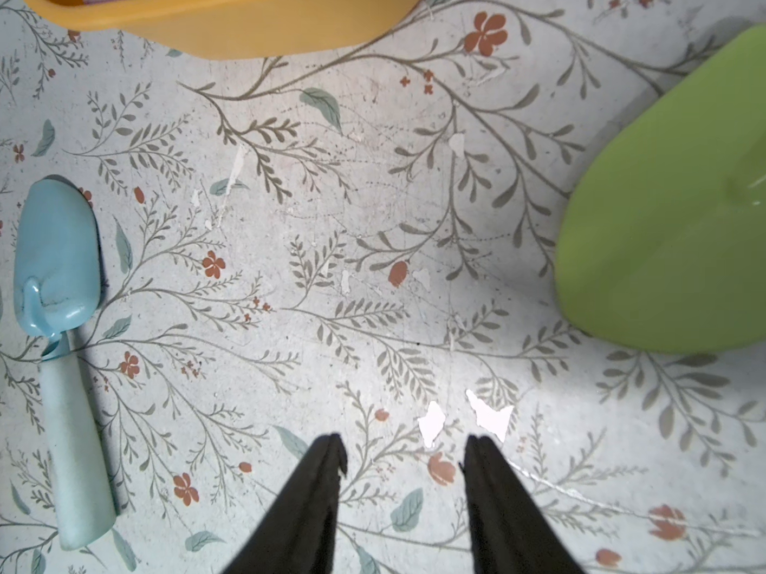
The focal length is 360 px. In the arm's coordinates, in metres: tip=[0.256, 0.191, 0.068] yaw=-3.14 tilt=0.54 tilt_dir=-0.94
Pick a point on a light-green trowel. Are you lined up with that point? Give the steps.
Light-green trowel: at (735, 211)
Where the gripper would land: (456, 371)
Gap right in the picture ≈ 0.089 m
Gap up in the picture ≈ 0.062 m
Picture right, in the arm's axes = (cos(yaw), sin(yaw)) = (cos(-3.14), sin(-3.14)) = (-1.000, -0.002)
Picture up, in the arm's axes = (-sin(yaw), cos(yaw)) = (0.002, -1.000)
Move = gap right · picture right + gap up · picture up = 0.089 · (-1.000, -0.002) + 0.062 · (0.002, -1.000) = (-0.089, -0.062) m
Goal = tip + move = (0.256, 0.191) + (-0.089, -0.062) = (0.167, 0.129) m
Length of the move = √((-0.089)² + (-0.062)²) = 0.108 m
Lined up (within 0.02 m)? 0.108 ≥ 0.02, so no
